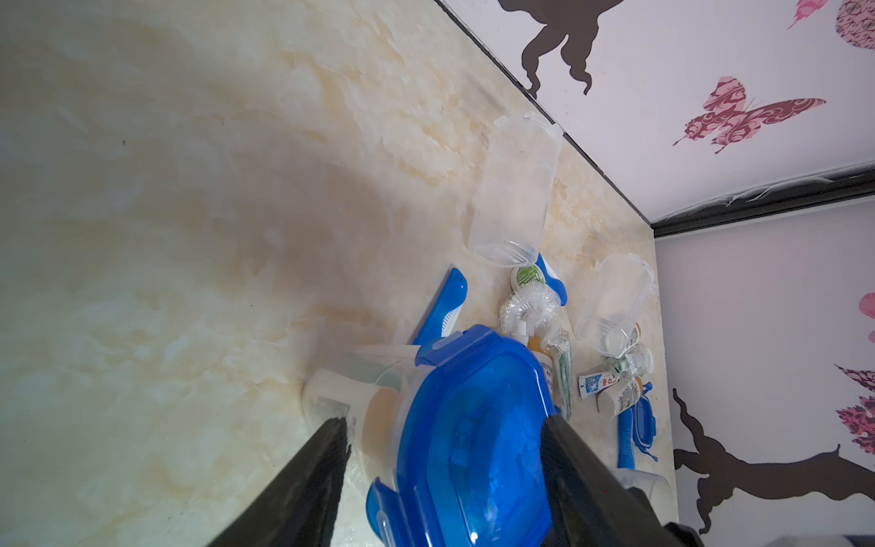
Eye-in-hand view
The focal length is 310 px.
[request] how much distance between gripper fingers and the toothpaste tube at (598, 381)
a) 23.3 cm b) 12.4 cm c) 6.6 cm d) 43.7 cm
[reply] d
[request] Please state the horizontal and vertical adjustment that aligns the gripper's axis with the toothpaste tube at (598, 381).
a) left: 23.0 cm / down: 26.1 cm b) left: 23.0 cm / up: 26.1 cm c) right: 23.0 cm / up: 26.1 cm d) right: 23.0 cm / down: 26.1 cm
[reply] d
